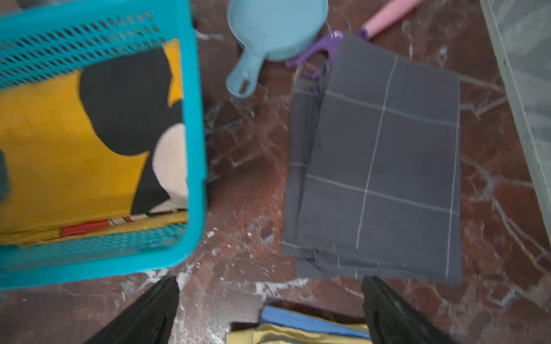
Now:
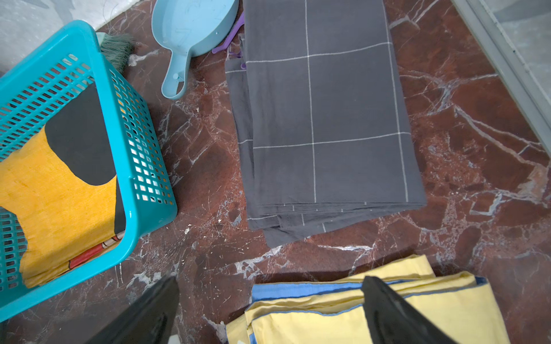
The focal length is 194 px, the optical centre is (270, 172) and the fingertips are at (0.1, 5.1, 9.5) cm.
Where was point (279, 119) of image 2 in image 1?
[341, 157]
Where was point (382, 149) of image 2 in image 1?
[432, 221]
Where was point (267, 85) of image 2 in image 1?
[338, 120]
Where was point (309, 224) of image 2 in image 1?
[344, 267]
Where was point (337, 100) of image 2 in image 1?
[399, 159]
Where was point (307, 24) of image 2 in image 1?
[390, 79]
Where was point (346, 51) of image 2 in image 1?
[418, 116]
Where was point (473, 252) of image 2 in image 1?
[482, 334]
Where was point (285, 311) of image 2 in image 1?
[294, 342]
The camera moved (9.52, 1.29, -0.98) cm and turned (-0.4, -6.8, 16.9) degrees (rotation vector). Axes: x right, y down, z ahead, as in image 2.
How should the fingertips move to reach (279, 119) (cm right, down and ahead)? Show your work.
Same point in image 1: (341, 157)
Lens distortion: small
With the camera's turn undone = (341, 157) rotated by (0.4, 6.8, -16.9) degrees = (360, 130)
Shift in x = 360 − 279 = 81 px
Pixels from centre = 360 − 270 = 90 px
Depth = (focal length × move right − pixels from centre × move ahead) / shift = (194 × 9.52 − 90 × (-0.98)) / 81 = (1846.88 − (-88.2)) / 81 = 1935.08 / 81 = 23.9 cm
Right of the camera ≈ 1.2 cm
Down from the camera ≈ -6.1 cm
Offset = (right, down, depth) − fingertips = (1.2, -6.1, 23.9) − (0.1, 5.1, 9.5) = (1.1, -11.2, 14.4) cm
Would closing now pinch that exact spot? no
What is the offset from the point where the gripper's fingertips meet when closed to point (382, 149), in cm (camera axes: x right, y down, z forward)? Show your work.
Same point in image 1: (432, 221)
Lens distortion: small
With the camera's turn undone = (432, 221) rotated by (0.4, 6.8, -16.9) degrees = (484, 167)
Shift in x = 484 − 382 = 102 px
Pixels from centre = 484 − 270 = 214 px
Depth = (focal length × move right − pixels from centre × move ahead) / shift = (194 × 9.52 − 214 × (-0.98)) / 102 = (1846.88 − (-209.72)) / 102 = 2056.6 / 102 = 20.2 cm
Right of the camera = (x − centre x) × depth / focal length = (382 − 270) × 20.2 / 194 = 11.7 cm
Down from the camera = (y − centre y) × depth / focal length = (149 − 172) × 20.2 / 194 = -2.4 cm
Offset = (right, down, depth) − fingertips = (11.7, -2.4, 20.2) − (0.1, 5.1, 9.5) = (11.6, -7.5, 10.7) cm
Would closing now pinch that exact spot? no
